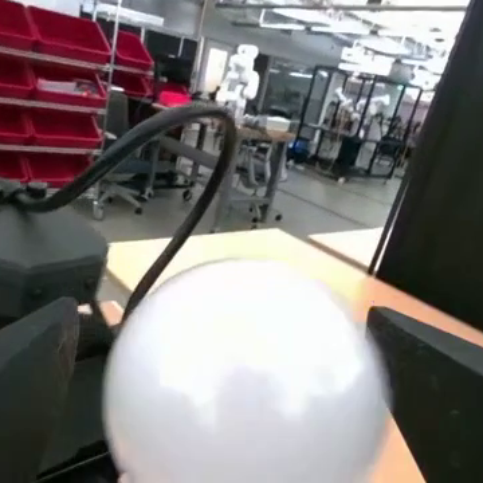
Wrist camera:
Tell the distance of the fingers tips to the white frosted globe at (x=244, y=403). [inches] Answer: about 1.0 inches
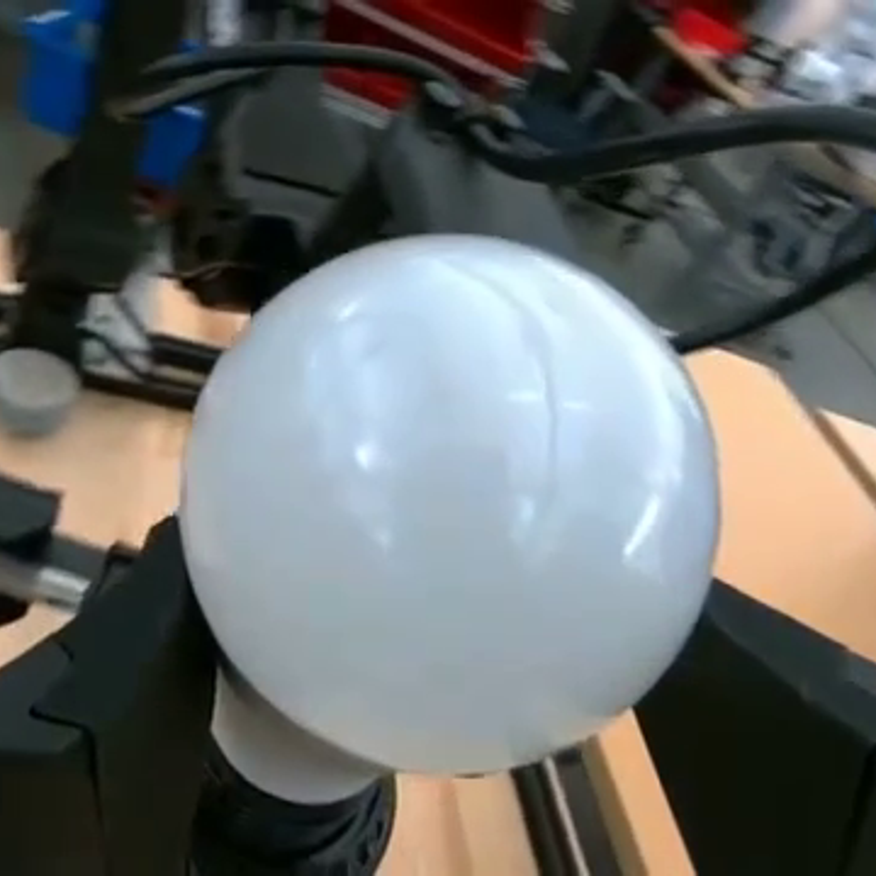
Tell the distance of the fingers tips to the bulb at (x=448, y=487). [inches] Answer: about 1.5 inches
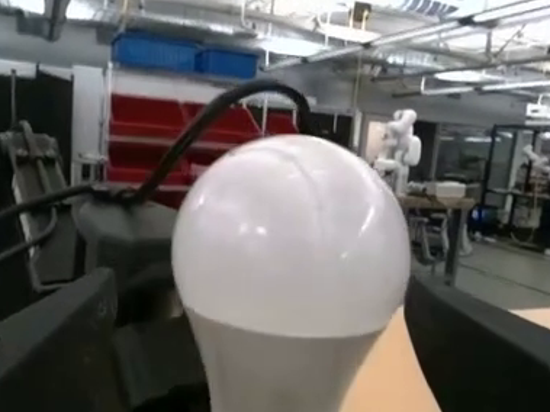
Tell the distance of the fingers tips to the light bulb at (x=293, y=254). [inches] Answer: about 0.5 inches
